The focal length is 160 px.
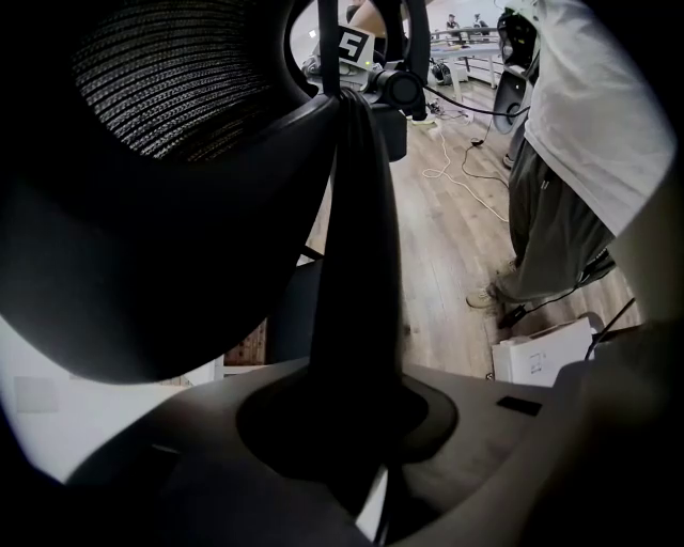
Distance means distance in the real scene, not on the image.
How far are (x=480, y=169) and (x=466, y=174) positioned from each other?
151 millimetres

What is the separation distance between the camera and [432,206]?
1112mm

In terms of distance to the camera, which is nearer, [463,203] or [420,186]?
[463,203]

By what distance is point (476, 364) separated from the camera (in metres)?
0.661

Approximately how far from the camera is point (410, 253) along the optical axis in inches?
42.63

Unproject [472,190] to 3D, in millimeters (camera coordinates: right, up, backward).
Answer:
(1005, 653, -973)

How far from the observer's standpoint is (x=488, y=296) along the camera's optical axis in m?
0.742

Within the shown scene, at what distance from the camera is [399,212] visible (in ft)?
4.095

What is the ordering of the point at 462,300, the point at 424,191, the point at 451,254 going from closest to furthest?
the point at 462,300, the point at 451,254, the point at 424,191

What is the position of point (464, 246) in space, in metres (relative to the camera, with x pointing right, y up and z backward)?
(0.790, 0.183, -0.905)

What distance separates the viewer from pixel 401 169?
4.615 feet

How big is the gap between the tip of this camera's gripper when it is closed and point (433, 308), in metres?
0.960

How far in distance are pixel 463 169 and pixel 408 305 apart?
1283mm

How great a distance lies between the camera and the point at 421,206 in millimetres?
1160

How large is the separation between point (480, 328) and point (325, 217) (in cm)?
167.3

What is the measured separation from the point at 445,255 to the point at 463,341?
21.34 inches

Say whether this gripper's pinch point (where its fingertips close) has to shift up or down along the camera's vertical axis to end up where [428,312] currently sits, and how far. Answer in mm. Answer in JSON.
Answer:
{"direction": "down", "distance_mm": 181}

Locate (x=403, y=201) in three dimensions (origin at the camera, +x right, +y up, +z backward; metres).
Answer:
(0.509, 0.626, -1.264)

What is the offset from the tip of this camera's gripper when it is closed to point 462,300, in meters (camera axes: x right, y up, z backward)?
(0.688, -0.104, -0.707)

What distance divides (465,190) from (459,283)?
2.539 ft

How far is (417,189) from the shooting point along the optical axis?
1.232m

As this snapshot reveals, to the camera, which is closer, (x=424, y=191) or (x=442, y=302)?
(x=442, y=302)

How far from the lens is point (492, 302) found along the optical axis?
2.367ft

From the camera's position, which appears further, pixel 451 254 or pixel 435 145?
pixel 435 145

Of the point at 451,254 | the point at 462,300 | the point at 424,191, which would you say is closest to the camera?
the point at 462,300

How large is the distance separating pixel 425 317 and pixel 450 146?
5.581 feet
